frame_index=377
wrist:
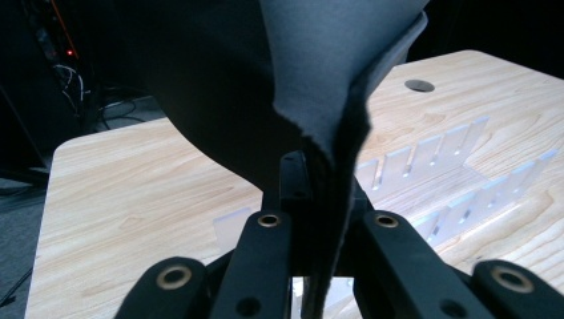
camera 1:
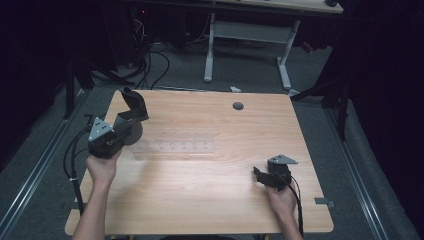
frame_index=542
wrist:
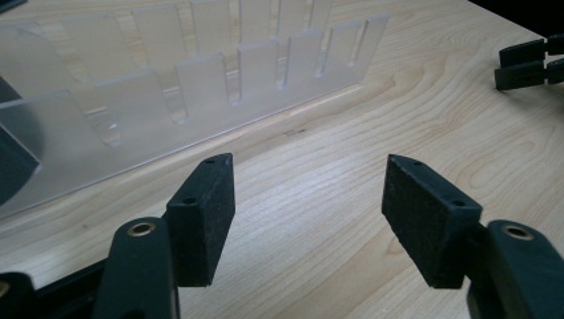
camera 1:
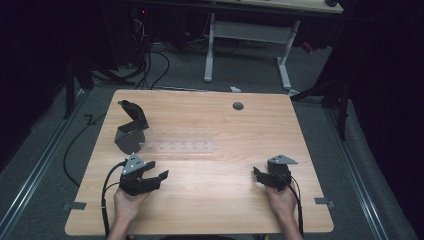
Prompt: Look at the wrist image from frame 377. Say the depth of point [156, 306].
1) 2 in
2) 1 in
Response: 1)

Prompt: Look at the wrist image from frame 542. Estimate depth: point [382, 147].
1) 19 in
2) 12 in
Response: 2)

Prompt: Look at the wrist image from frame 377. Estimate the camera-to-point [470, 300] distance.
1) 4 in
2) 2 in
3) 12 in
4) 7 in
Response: 2)

